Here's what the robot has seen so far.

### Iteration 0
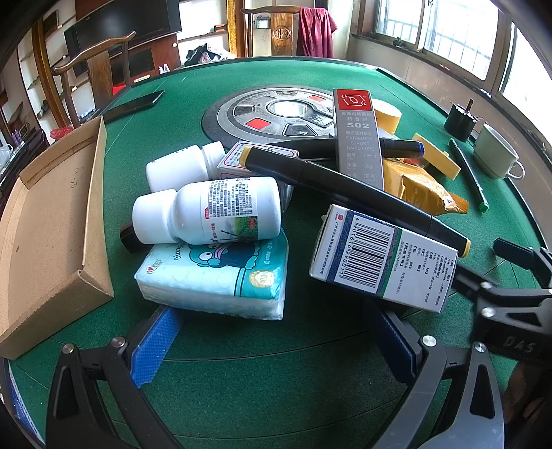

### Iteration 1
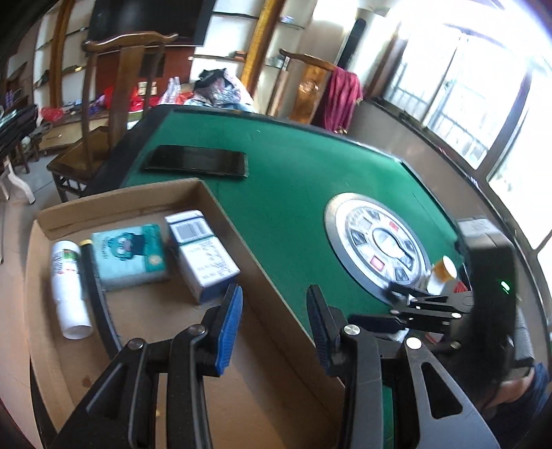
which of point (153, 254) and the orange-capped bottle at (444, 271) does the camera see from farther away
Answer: the orange-capped bottle at (444, 271)
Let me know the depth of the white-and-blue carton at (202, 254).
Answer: 15.8 cm
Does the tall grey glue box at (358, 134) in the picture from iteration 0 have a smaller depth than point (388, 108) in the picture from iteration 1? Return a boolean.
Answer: true
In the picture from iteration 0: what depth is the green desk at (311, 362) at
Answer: 9.9 cm
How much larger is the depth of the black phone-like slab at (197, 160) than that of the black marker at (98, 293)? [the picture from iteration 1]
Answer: 18.1 cm
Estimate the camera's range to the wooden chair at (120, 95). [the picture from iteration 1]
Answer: 47.1 cm
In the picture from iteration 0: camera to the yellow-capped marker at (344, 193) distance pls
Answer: 10.1 cm
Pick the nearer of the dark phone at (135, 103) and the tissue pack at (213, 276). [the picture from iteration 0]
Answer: the tissue pack
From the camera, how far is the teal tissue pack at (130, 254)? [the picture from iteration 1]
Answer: 14.7 cm
